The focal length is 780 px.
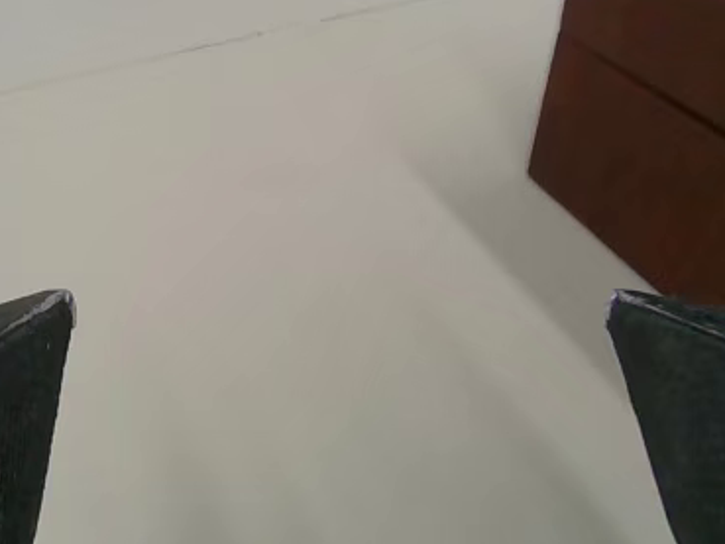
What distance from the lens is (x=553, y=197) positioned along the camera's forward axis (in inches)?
9.68

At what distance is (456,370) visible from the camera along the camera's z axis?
194 mm

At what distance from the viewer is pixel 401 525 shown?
0.527ft

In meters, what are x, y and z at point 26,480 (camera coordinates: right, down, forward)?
(-0.036, 0.022, 0.079)

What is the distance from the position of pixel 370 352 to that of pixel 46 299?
0.12m

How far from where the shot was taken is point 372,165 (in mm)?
255

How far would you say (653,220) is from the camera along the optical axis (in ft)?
0.70

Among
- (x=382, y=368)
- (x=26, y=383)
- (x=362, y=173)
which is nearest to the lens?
(x=26, y=383)

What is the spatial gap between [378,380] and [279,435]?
0.094ft

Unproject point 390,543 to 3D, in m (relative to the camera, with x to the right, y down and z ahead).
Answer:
(0.005, 0.054, 0.158)

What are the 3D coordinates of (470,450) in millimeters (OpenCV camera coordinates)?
(23, 39, 175)

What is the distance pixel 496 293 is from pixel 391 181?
55mm

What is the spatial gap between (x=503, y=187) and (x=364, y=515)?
125 mm

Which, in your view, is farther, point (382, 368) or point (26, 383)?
point (382, 368)

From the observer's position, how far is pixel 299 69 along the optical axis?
29.6cm

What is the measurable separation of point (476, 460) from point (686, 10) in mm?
114

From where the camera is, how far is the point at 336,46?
30.8cm

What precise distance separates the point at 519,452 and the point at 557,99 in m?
0.11

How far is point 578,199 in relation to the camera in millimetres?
237

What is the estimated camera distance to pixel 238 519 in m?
0.16

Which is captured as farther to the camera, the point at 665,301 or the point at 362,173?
the point at 362,173

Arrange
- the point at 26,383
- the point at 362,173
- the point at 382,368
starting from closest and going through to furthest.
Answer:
the point at 26,383 < the point at 382,368 < the point at 362,173

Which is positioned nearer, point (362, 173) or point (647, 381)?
point (647, 381)
